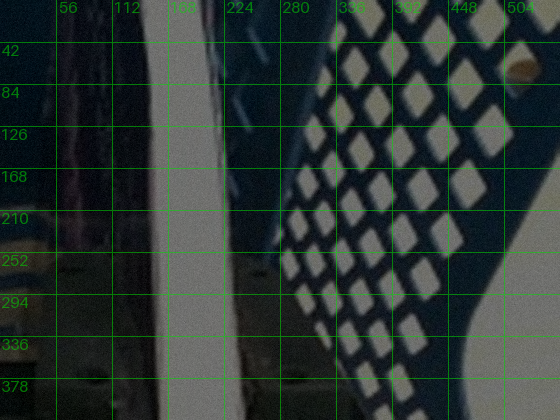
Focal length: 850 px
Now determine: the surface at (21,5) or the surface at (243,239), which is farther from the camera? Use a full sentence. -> Of the two, the surface at (21,5) and the surface at (243,239), the farther is the surface at (21,5).
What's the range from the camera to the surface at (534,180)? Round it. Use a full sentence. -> The range from the camera to the surface at (534,180) is 10in.
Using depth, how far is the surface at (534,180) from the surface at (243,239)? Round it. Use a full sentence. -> In the real scene, the surface at (534,180) and the surface at (243,239) are separated by 3in, point to point.
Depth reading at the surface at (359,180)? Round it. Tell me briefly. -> Measured from the camera, the surface at (359,180) is 13in away.
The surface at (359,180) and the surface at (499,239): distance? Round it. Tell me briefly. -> Straight-line distance, the surface at (359,180) to the surface at (499,239): 3in.
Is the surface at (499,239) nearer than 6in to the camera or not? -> no
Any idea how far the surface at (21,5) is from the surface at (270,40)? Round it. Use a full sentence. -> A straight line from the surface at (21,5) to the surface at (270,40) would be 5in long.
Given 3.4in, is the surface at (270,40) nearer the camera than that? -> no
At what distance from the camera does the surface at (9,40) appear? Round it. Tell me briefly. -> The surface at (9,40) is at a depth of 11in.
